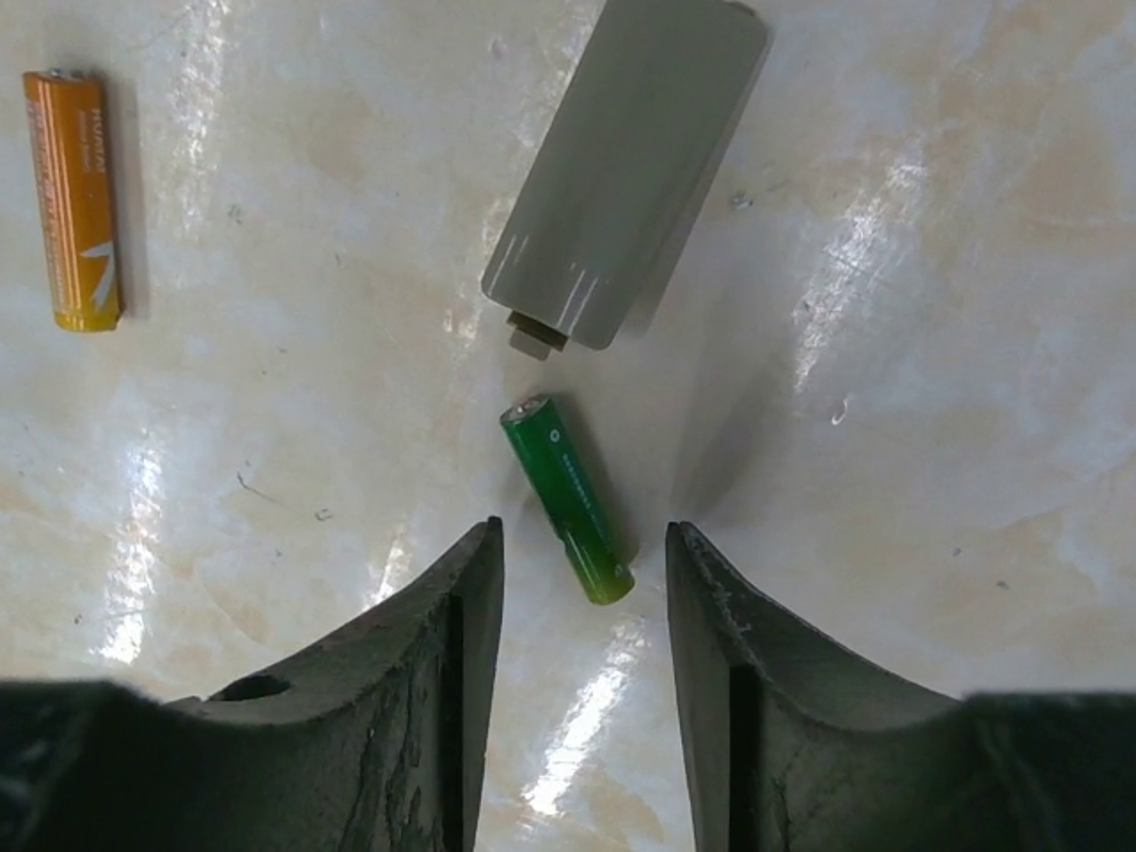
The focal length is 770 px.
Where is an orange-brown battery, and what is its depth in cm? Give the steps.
Pixel: (68, 123)
Opposite edges: (61, 71), (93, 331)
Apparent size = √((93 - 61)² + (331 - 71)²) = 262 px
True size ≈ 4.3 cm
Distance = focal length · true size / apparent size = 770 · 4.3 / 262 = 12.6 cm
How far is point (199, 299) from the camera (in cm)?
14.3
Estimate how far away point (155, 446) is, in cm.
15.8
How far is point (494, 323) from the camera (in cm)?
13.9
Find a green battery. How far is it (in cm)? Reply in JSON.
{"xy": [533, 421], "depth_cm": 13.9}
